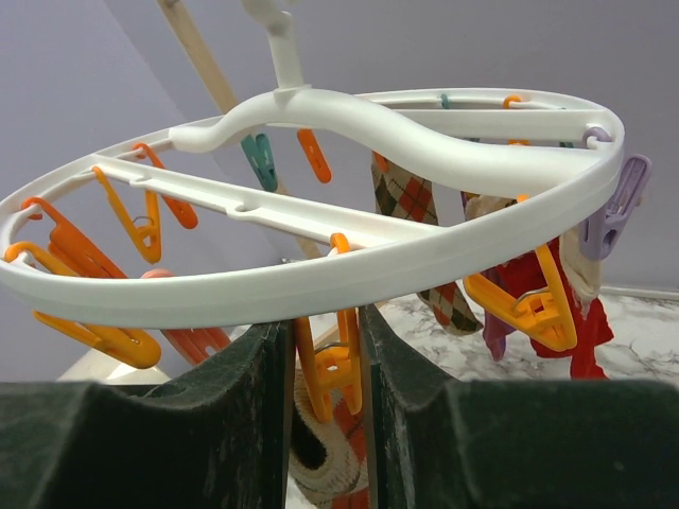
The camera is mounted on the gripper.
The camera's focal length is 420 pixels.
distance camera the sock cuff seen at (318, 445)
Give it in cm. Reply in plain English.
In this image, the depth of the sock cuff seen at (318, 445) is roughly 16.3 cm.
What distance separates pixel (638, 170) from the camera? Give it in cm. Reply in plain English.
The camera is separated from pixel (638, 170) by 20.8 cm.
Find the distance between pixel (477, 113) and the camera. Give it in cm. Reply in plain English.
Along the camera's viewing axis, pixel (477, 113) is 22.7 cm out.
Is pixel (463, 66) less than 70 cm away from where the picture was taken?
Yes.
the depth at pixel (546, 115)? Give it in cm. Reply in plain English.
Looking through the camera, pixel (546, 115) is about 21.1 cm away.
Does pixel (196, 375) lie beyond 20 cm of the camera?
No.
